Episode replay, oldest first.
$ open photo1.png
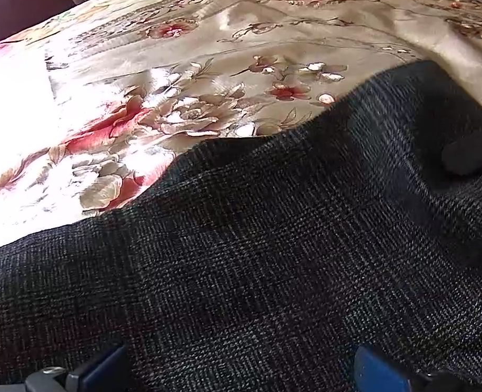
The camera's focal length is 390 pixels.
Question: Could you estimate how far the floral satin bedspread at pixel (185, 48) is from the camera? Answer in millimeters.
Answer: about 475 mm

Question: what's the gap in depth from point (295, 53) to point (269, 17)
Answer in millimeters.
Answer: about 128 mm

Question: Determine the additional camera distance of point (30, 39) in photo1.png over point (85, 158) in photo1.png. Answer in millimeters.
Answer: about 499 mm

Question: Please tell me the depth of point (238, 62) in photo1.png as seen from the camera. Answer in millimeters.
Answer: about 404 mm

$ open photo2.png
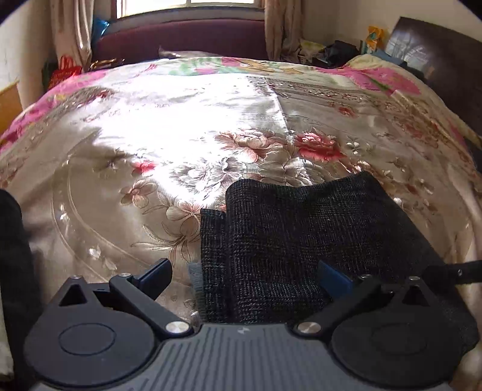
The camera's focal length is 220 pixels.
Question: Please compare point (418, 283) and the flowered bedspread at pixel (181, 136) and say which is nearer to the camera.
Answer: point (418, 283)

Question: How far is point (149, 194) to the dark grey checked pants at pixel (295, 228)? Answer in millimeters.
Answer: about 162 mm

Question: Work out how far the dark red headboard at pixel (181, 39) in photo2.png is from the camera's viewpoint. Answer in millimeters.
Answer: about 1480 mm

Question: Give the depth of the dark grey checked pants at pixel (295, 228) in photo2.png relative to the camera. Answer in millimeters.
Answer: about 158 mm

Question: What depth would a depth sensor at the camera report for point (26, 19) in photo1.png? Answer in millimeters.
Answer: about 1647 mm

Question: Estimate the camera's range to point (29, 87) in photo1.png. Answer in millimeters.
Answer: about 505 mm

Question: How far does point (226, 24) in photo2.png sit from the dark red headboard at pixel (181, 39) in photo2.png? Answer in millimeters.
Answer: about 416 mm

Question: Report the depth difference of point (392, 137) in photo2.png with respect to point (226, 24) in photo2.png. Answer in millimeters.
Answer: about -1019 mm

